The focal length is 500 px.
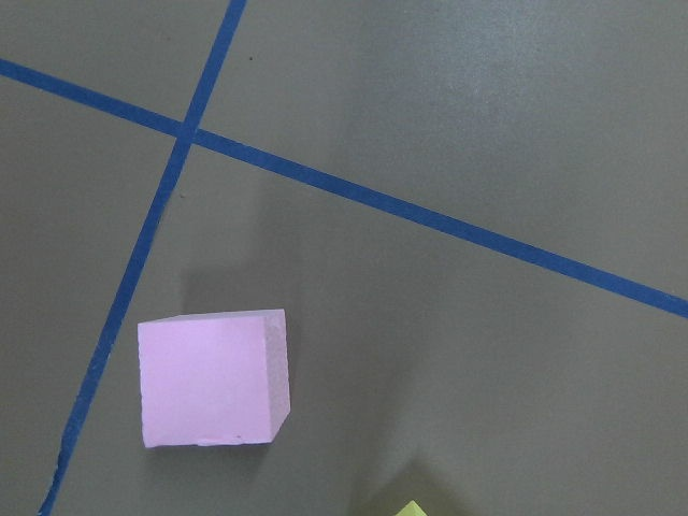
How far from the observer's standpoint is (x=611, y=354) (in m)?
0.293

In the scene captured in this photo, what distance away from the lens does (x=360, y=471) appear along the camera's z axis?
29.4 centimetres

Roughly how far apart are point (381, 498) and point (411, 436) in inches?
1.58

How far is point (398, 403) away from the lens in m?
0.295

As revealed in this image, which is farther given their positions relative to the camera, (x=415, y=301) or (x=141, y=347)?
(x=415, y=301)

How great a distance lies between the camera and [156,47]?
310 mm

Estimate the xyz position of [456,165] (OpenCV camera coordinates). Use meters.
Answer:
(0.068, -0.055, 0.301)

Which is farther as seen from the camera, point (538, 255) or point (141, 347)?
point (538, 255)

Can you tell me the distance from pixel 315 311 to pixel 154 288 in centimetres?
10.0

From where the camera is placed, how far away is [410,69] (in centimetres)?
30.4

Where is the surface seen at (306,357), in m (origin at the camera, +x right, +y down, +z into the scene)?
(-0.022, 0.061, 0.298)

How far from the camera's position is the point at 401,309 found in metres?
0.298

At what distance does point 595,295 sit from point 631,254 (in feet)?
0.108

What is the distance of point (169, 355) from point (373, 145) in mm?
167

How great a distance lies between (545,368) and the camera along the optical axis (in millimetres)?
293

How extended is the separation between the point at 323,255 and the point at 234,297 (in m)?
0.059

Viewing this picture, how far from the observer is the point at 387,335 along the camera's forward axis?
297 millimetres

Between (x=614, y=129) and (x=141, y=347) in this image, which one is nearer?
(x=141, y=347)

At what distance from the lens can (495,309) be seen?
296 millimetres

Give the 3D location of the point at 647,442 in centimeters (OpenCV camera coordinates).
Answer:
(17.8, 10.9, 29.0)

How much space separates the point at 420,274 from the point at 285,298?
83 mm
